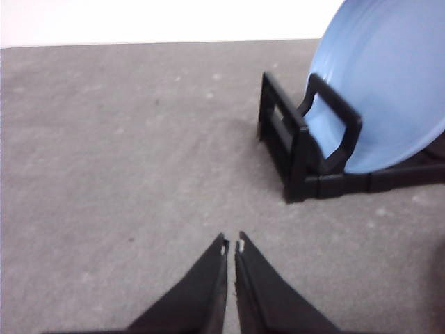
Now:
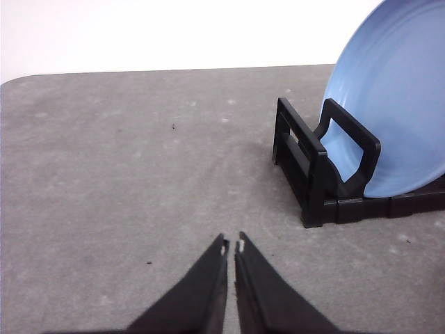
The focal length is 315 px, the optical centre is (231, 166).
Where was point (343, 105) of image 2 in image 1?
[328, 80]
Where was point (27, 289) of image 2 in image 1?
[8, 267]
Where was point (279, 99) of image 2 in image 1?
[265, 74]
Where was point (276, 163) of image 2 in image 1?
[260, 140]
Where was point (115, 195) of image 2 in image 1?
[97, 172]
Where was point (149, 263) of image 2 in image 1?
[132, 240]
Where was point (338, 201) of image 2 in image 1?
[319, 177]
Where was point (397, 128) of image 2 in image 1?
[379, 104]
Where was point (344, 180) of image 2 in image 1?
[326, 156]
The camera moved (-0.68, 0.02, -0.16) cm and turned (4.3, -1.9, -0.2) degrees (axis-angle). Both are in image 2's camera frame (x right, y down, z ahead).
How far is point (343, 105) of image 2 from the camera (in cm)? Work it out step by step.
Same point in image 1: (328, 80)
Lens distortion: small
Without the rotation = (328, 80) rotated by (-4.3, 1.9, 0.2) degrees = (338, 105)
Disparity in x = 338 - 343 = -5 px, too small to triangulate
Depth by eye ≈ 36.8 cm
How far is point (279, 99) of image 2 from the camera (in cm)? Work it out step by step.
Same point in image 1: (265, 74)
Lens distortion: small
Without the rotation = (265, 74) rotated by (-4.3, 1.9, 0.2) degrees = (275, 99)
Disparity in x = 275 - 279 = -4 px, too small to triangulate
Depth by eye ≈ 35.1 cm
